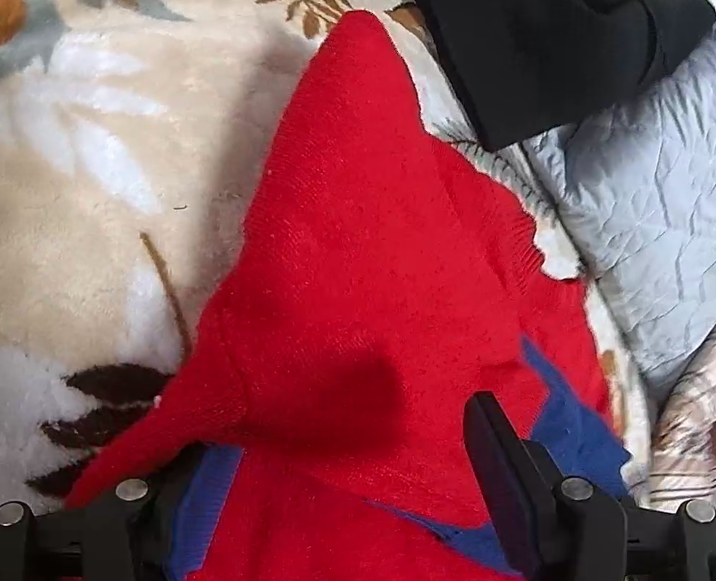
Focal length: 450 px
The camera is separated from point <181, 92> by 0.13 metres.
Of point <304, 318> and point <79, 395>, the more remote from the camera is point <304, 318>.
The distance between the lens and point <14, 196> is 0.08 metres.
